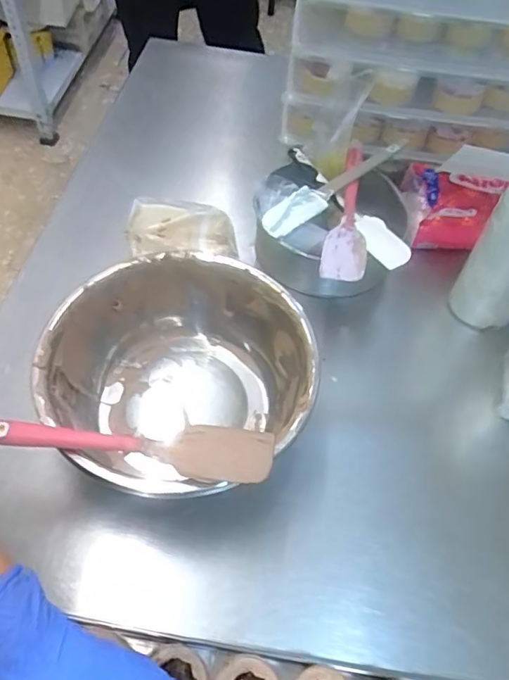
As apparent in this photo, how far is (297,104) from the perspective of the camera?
76.7cm

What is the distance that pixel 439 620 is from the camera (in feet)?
1.68

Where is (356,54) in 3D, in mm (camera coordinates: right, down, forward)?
(134, -373, 705)

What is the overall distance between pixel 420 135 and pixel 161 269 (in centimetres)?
44.7

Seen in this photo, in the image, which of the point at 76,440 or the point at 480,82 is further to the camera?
the point at 480,82

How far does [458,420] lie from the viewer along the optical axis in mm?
663

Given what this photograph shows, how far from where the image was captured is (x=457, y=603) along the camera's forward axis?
52.2 centimetres

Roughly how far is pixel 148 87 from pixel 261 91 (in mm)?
204

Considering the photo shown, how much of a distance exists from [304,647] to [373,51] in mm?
699

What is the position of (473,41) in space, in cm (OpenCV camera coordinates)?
(28.7, -39.1, 70.7)

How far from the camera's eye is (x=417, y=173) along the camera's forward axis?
77.3 centimetres

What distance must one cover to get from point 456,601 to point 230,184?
630 millimetres

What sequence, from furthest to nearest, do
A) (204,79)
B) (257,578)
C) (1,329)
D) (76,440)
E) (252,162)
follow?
(204,79)
(252,162)
(1,329)
(257,578)
(76,440)

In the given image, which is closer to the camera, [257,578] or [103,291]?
[257,578]

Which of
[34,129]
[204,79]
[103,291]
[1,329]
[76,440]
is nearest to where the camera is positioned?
[76,440]

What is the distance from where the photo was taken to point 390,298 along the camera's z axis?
2.496 feet

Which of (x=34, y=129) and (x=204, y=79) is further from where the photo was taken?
(x=34, y=129)

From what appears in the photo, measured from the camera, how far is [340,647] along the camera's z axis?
482 millimetres

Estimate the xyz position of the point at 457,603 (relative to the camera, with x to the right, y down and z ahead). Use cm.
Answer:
(19.6, 25.5, 52.2)

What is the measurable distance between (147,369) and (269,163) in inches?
15.24

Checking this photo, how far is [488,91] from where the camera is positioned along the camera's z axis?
28.15 inches

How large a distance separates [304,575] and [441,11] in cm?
68.0

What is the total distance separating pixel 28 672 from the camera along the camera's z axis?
0.935ft
